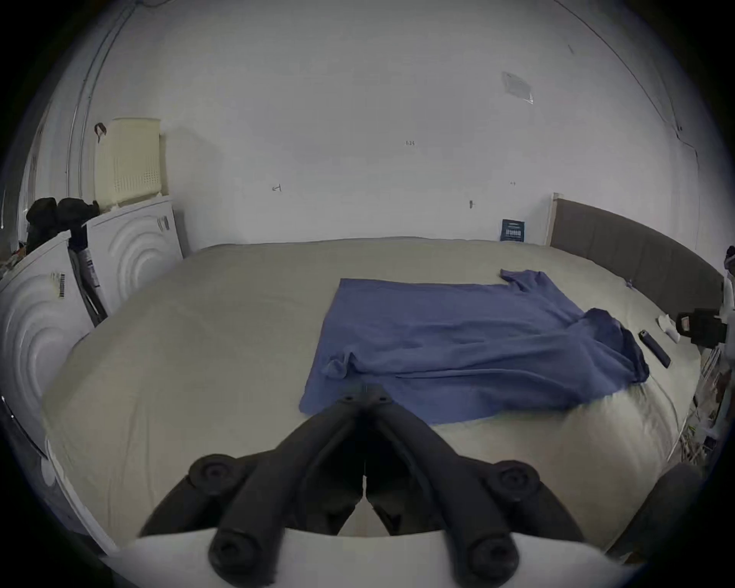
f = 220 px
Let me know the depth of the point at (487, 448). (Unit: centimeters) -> 17.2 cm
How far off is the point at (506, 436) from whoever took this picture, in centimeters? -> 17.9 cm
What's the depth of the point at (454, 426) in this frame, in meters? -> 0.203 m
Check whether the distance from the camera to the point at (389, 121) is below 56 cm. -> No
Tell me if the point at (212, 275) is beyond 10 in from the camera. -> Yes
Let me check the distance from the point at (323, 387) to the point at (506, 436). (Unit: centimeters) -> 23.1 cm
